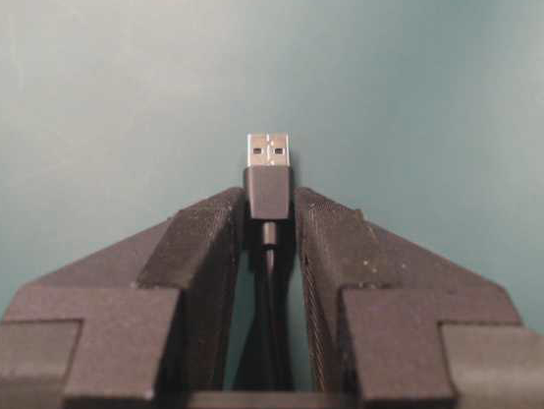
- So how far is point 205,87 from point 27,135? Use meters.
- About 0.050 meters.
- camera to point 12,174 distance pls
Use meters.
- 0.168 meters from the camera.
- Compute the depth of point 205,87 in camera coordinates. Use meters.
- The camera is 0.177 meters from point 205,87.
